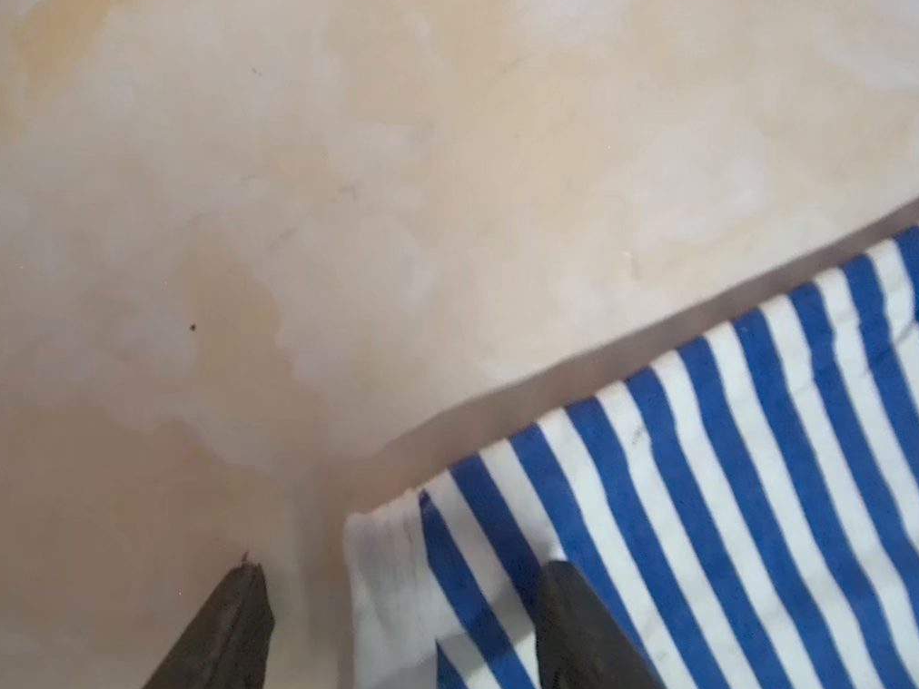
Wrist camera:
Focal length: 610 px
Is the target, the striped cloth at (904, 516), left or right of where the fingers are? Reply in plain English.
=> With the gripper as reference, the striped cloth at (904, 516) sits to the right.
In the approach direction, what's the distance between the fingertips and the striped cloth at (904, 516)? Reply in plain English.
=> Moving straight along its axis, the tool tip reaches the level of the striped cloth at (904, 516) after 1.4 cm.
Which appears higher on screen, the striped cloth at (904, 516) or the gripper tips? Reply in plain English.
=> In the camera image, the striped cloth at (904, 516) appears higher than the gripper tips.
